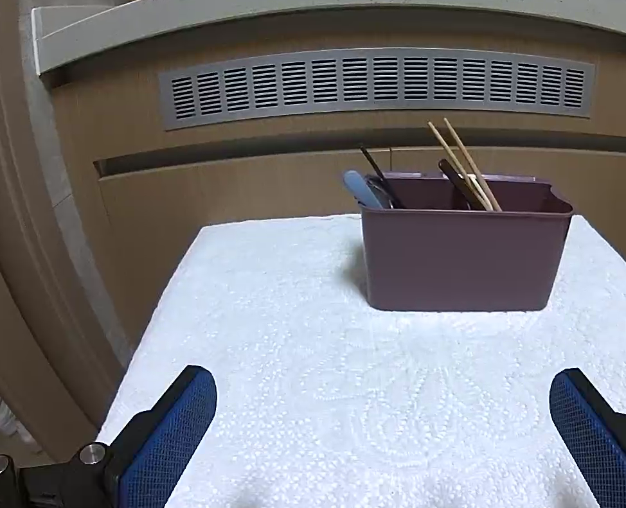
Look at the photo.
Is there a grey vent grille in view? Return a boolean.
True

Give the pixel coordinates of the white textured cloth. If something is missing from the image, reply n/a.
(380, 426)

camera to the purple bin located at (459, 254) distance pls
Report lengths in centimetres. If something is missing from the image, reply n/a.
31.9 centimetres

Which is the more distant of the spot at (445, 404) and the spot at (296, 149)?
The spot at (296, 149)

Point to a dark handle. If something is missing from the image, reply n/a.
(454, 179)

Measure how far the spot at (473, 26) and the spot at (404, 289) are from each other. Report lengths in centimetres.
34.0 centimetres

